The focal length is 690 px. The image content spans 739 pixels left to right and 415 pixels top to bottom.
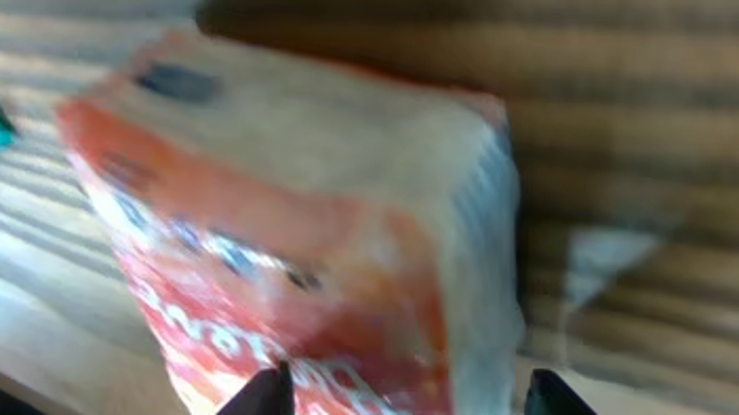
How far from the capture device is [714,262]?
0.248 feet

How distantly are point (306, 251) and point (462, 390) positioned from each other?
26 millimetres

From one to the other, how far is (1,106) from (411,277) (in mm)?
120

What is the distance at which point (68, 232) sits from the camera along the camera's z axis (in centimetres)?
17.2

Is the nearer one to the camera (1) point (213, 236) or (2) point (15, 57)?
(1) point (213, 236)

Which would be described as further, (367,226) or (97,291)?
(97,291)

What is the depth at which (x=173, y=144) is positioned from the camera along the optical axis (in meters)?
0.081

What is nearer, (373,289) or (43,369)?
(373,289)

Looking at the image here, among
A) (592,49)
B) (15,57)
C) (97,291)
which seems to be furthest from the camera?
(97,291)

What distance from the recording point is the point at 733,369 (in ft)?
0.273

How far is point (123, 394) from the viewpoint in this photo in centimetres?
22.7

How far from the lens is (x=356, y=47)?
3.37 inches

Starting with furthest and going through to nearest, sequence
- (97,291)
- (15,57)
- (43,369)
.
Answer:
(43,369) > (97,291) > (15,57)

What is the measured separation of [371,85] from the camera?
3.30 inches

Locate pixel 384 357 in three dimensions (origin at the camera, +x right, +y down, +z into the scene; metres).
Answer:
(0.002, 0.017, 0.078)

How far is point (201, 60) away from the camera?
3.59 inches

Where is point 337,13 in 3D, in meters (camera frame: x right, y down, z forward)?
(-0.004, -0.024, 0.084)

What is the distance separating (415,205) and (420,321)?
0.013 meters

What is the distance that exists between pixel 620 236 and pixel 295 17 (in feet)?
0.161

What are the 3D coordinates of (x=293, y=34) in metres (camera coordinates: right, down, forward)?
(-0.010, -0.023, 0.090)

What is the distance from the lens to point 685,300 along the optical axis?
0.081 meters
